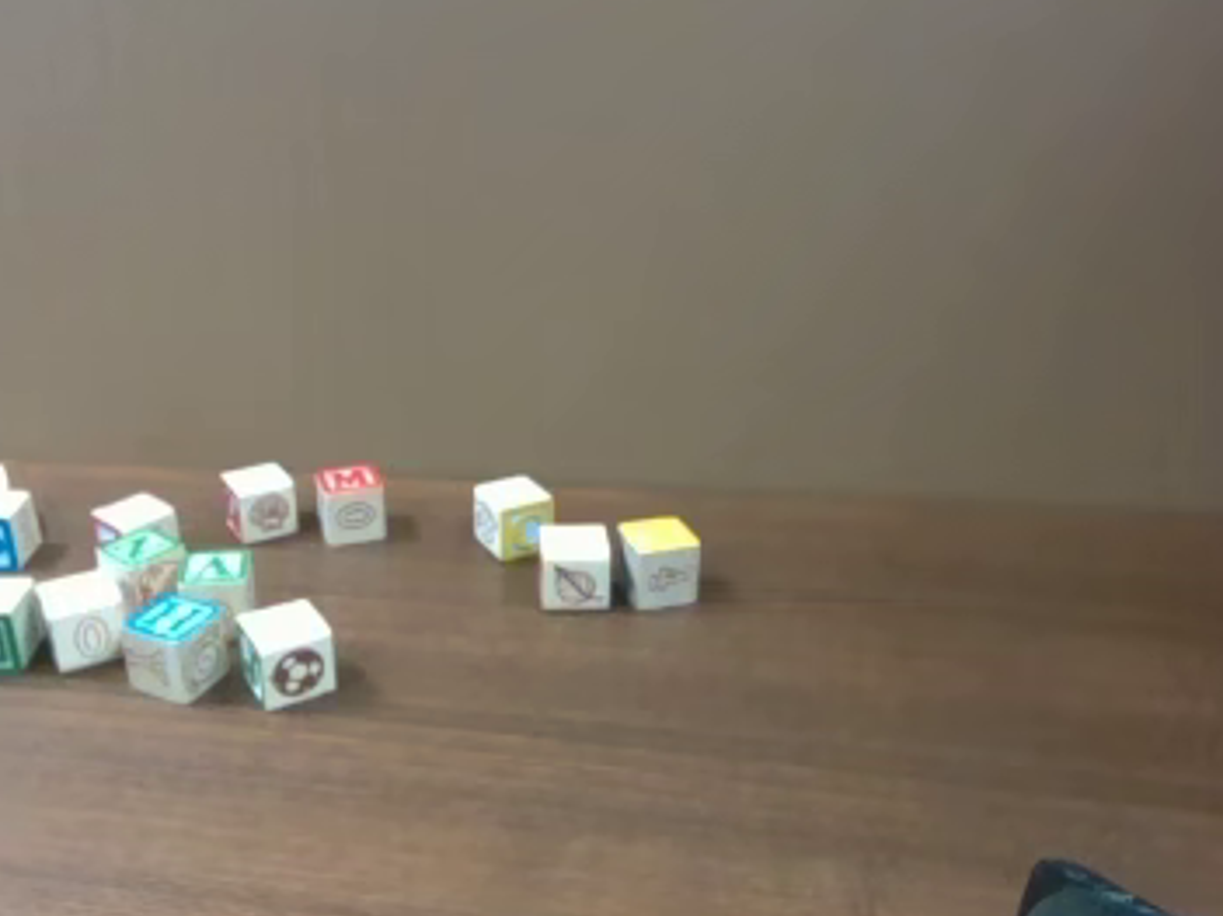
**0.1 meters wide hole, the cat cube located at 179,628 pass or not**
yes

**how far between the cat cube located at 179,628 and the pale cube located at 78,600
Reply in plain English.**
The segment joining the cat cube located at 179,628 and the pale cube located at 78,600 has a length of 0.052 meters.

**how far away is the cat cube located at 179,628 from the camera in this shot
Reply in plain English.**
The z-distance from the camera to the cat cube located at 179,628 is 0.447 meters.

